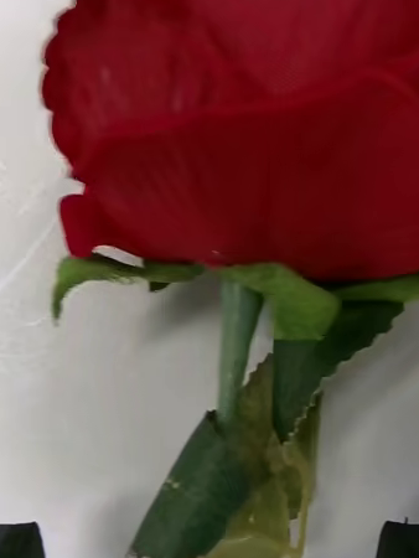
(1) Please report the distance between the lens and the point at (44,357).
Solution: 12.5 centimetres.
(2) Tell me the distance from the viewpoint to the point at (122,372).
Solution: Roughly 12.3 centimetres.
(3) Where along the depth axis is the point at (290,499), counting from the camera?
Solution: Somewhere near 11.1 centimetres.
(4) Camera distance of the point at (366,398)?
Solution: I'd say 11.8 centimetres.
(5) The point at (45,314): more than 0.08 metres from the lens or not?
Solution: Yep.
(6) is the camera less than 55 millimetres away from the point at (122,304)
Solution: Nope.
